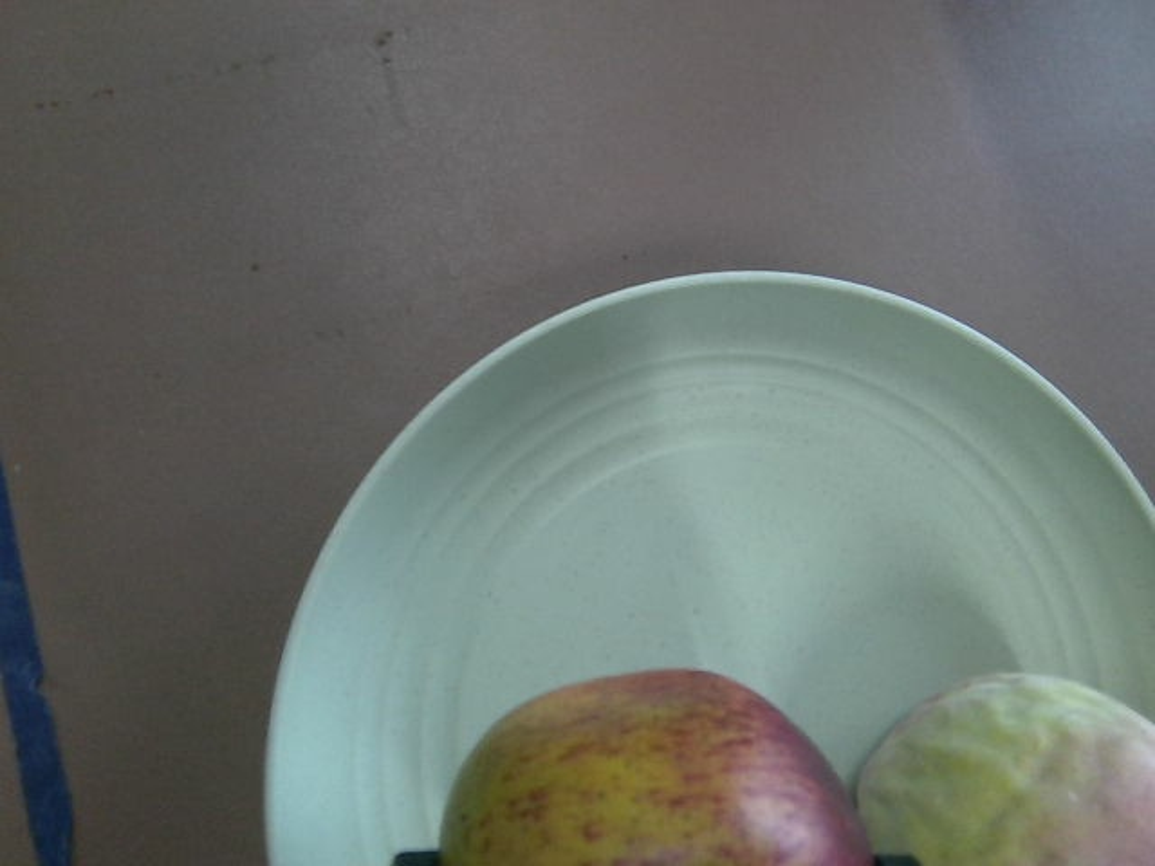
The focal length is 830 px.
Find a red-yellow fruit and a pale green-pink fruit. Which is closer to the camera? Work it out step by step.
Red-yellow fruit: pixel (650, 778), depth: about 13.5 cm
Pale green-pink fruit: pixel (1011, 778), depth: about 16.6 cm
Depths: 13.5 < 16.6
Closer to the camera: red-yellow fruit
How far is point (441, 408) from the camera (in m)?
0.193
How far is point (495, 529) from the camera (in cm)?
21.1
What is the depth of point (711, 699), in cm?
15.7
